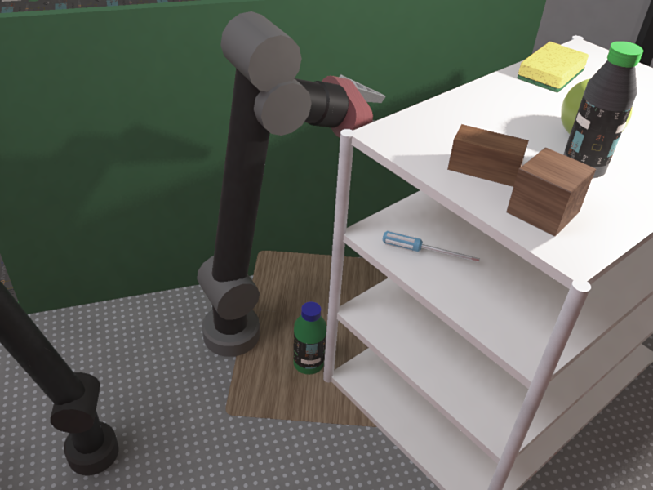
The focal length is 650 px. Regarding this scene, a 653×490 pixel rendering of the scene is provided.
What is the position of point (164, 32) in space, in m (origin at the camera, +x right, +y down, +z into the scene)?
(-0.296, -0.388, 1.193)

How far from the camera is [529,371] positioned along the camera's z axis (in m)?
0.698

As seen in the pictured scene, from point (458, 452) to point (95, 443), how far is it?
1.687ft

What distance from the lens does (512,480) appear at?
0.928 metres

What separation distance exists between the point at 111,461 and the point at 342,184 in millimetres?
514

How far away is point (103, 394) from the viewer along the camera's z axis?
1020mm

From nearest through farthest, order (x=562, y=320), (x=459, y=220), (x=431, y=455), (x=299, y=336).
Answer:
(x=562, y=320) → (x=459, y=220) → (x=431, y=455) → (x=299, y=336)

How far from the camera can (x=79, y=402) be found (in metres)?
0.832

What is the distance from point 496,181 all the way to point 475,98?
0.185 meters

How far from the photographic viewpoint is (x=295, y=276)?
4.062 feet

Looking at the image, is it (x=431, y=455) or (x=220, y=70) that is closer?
(x=431, y=455)

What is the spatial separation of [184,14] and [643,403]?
1.030 m

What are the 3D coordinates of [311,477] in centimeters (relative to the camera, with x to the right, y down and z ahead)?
(-2.1, 33.0, 93.1)

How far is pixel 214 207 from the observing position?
148.2 cm

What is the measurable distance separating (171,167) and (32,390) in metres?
0.549

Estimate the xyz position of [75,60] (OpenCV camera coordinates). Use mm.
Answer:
(-452, -333, 1178)

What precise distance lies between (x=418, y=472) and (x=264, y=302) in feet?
1.340

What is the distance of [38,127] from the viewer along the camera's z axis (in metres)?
1.239

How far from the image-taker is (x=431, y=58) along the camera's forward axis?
1397 mm

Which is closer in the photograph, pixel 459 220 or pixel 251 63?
pixel 251 63

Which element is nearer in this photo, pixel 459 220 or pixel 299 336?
pixel 459 220

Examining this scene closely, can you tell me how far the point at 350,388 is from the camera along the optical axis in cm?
103.5

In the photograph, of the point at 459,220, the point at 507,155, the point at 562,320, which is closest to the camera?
the point at 562,320
